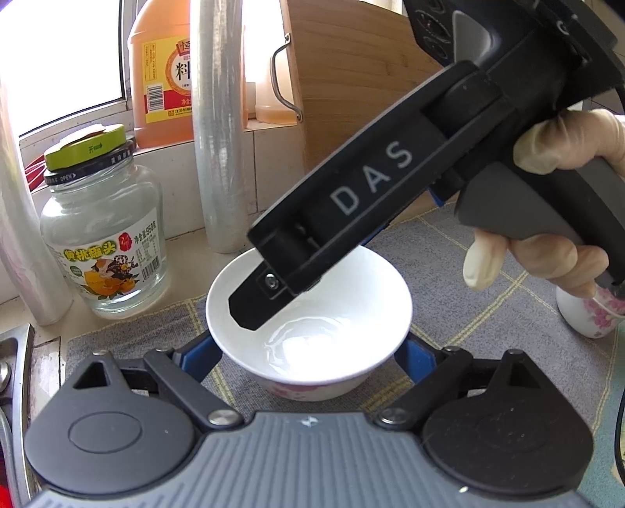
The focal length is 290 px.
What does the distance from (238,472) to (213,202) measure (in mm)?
256

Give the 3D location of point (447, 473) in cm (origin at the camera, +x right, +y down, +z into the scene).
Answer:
(2.7, 4.1, 4.0)

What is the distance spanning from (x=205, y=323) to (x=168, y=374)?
0.141 m

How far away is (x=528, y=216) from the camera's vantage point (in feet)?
0.296

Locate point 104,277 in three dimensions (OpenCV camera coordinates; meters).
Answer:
(-0.157, 0.012, 0.183)

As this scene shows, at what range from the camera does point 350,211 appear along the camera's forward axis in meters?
0.058

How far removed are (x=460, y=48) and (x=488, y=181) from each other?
63 millimetres

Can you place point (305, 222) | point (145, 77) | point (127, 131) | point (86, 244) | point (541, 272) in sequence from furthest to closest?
point (127, 131) → point (145, 77) → point (86, 244) → point (541, 272) → point (305, 222)

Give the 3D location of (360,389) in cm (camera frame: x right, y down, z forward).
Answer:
(3.3, 8.1, 17.0)

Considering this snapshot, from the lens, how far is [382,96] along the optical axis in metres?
0.307

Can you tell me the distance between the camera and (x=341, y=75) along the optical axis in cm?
27.3

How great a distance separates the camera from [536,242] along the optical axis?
95 millimetres

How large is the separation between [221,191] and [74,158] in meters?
0.143

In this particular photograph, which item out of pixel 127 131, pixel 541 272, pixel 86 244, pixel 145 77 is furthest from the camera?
pixel 127 131

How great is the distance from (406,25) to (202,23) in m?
0.308

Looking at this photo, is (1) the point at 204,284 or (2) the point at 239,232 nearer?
(1) the point at 204,284

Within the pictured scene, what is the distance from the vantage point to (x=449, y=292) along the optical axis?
9.89 inches

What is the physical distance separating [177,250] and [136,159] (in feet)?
0.362

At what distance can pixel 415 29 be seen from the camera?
11.0cm

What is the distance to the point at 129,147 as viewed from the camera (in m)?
0.183

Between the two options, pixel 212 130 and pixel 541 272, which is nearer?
pixel 541 272

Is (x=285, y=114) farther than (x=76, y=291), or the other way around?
(x=285, y=114)

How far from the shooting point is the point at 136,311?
0.216 metres
